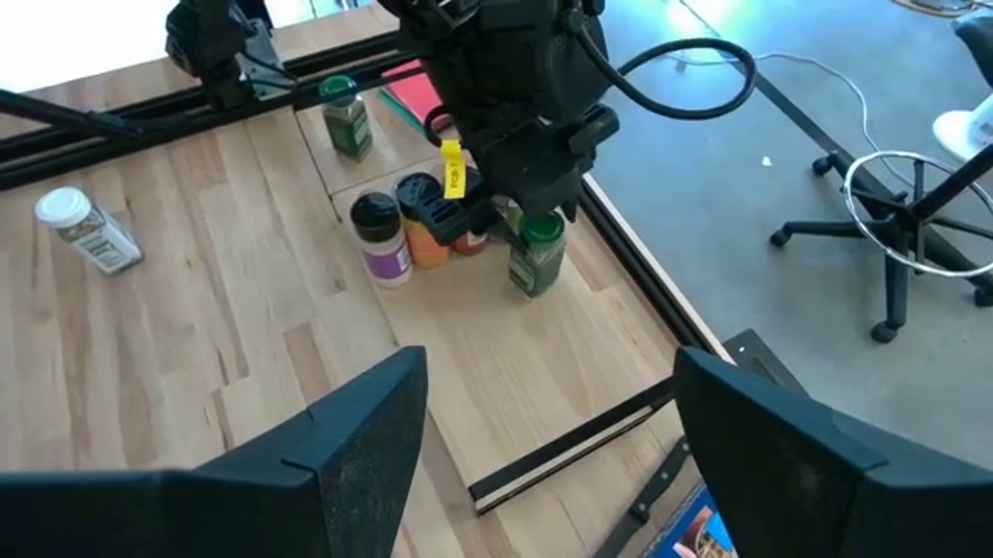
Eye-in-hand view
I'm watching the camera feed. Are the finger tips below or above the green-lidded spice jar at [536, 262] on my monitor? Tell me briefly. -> In the image, the finger tips are below the green-lidded spice jar at [536, 262].
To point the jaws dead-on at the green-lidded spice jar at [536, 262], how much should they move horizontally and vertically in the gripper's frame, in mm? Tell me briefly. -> Move 17 millimetres right and 99 millimetres down.
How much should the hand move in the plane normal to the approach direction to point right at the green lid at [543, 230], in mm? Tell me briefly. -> Shift 23 millimetres right and 64 millimetres down.
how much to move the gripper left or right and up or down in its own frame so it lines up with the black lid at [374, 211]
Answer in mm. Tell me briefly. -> It's 134 millimetres left and 49 millimetres down.
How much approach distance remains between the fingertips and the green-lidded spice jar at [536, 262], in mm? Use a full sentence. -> Projected onto the approach axis, the distance from the fingertips to the green-lidded spice jar at [536, 262] comes to 365 millimetres.
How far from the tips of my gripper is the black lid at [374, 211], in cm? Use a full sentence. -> From the fingertips, the distance to the black lid at [374, 211] comes to 39.2 centimetres.
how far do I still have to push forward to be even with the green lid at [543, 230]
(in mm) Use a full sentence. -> Counting only the direction the gripper points, the green lid at [543, 230] is ahead of the jaw tips by 356 millimetres.
